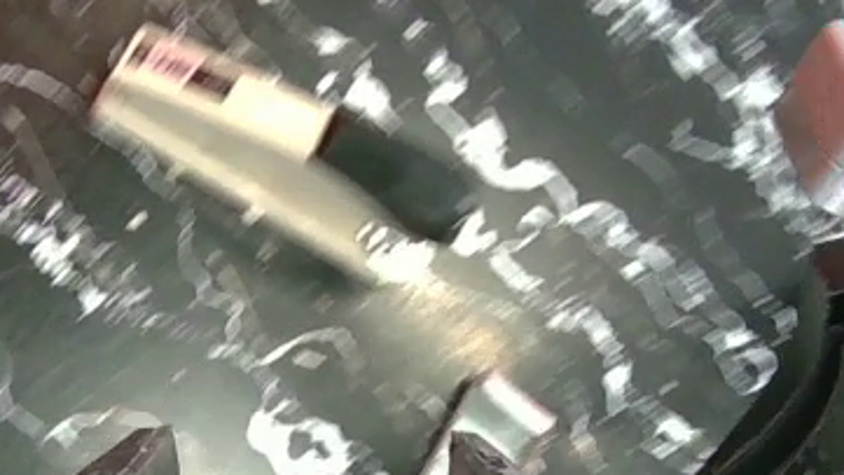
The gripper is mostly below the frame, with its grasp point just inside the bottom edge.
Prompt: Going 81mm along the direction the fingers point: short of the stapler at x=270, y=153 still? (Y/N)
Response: Y

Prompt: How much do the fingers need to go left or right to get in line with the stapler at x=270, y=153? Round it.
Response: Roughly 0.02m left for the stapler at x=270, y=153.

